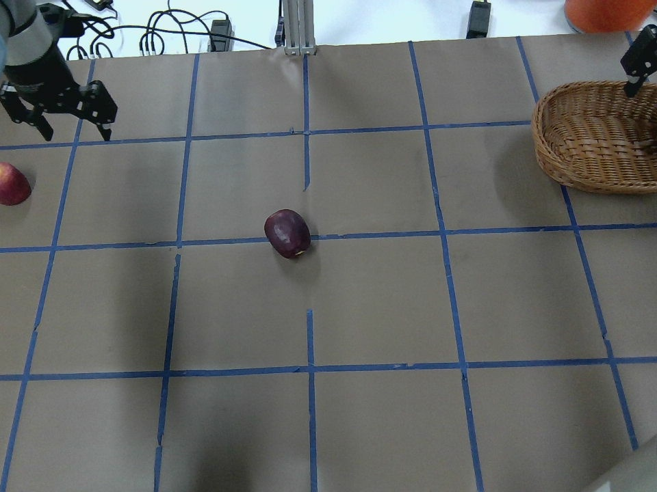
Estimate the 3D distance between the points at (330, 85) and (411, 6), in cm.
39.7
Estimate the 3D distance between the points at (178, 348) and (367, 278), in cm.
34.6
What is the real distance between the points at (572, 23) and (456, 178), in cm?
59.5
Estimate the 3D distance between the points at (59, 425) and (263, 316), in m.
0.37
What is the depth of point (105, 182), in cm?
95.9
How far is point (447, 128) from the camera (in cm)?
96.7
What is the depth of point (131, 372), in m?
0.80
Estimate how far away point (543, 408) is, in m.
0.74
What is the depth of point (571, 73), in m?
1.00
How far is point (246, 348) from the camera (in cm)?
80.5
